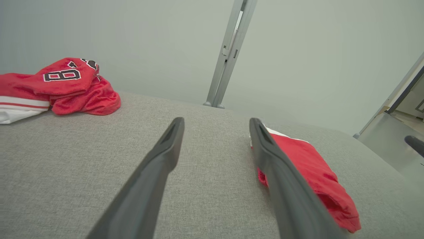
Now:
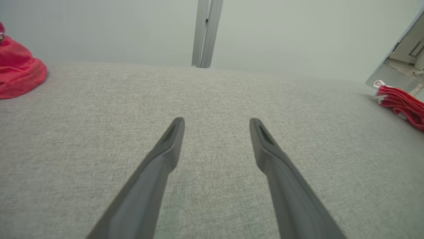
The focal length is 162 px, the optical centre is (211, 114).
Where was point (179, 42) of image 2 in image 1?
[199, 83]
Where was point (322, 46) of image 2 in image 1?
[316, 97]
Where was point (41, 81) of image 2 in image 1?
[119, 107]
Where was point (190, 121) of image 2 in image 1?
[205, 143]
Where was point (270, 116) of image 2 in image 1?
hidden
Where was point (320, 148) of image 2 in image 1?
hidden
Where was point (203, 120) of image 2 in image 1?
[212, 144]
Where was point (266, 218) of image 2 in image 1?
[241, 199]
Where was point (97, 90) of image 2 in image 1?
[151, 117]
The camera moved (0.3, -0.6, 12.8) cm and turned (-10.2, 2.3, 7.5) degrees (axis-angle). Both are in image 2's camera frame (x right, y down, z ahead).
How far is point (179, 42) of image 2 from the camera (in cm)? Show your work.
Match in image 1: (199, 83)
Lens distortion: small
Without the rotation = (199, 83) rotated by (10.2, -2.3, -7.5) degrees = (186, 54)
Shift in y = 54 − 42 = 12 px
Pixels from centre = 54 − 114 = -60 px
Depth = (focal length × move down − pixels from centre × move ahead) ÷ shift = (162 × (-0.6) − (-60) × 12.8) ÷ 12 = (-97.2 − (-768)) ÷ 12 = 670.8 ÷ 12 = 55.9 cm
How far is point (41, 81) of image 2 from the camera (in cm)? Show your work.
Match in image 1: (119, 107)
Lens distortion: too large to triangulate
Depth by eye ≈ 19.1 cm
